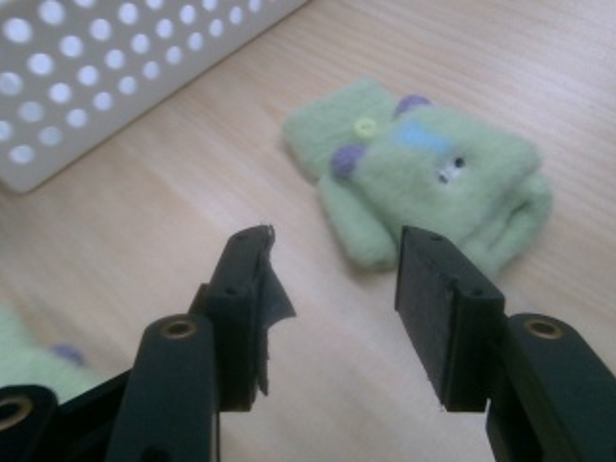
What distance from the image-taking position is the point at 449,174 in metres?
0.168

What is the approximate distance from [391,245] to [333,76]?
119mm

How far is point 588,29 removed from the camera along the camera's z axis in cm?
24.8

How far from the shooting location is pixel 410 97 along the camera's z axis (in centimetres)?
20.1

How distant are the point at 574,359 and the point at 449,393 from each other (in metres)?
0.023

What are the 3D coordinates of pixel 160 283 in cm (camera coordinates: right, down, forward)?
(-6.3, 2.2, 17.5)

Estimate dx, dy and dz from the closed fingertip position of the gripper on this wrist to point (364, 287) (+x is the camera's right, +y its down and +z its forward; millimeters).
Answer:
(18, 15, 58)

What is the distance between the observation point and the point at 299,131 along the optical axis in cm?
19.9

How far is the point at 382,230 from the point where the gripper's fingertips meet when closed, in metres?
0.061

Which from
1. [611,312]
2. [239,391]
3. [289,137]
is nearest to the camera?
[239,391]

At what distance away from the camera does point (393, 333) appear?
0.525ft

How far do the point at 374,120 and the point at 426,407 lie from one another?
0.125 metres

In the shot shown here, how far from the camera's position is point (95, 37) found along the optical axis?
0.180m

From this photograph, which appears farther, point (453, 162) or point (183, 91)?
point (183, 91)

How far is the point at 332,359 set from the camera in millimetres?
156

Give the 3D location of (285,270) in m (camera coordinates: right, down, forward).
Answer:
(-0.009, 0.017, 0.176)

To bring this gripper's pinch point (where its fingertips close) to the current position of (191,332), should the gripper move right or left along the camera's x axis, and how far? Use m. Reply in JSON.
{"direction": "left", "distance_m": 0.025}

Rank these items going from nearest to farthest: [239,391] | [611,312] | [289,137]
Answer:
[239,391] < [611,312] < [289,137]

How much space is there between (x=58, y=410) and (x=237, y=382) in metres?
0.029

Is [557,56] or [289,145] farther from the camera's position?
[557,56]

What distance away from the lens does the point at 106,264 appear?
18.1 cm

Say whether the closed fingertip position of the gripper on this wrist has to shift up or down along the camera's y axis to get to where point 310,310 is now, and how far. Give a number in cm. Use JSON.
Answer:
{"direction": "down", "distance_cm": 2.3}

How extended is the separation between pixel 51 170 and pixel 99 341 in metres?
0.095

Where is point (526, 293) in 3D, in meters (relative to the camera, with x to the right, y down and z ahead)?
(0.086, 0.025, 0.167)

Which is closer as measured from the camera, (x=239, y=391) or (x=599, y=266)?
(x=239, y=391)

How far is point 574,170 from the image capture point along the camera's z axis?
197mm
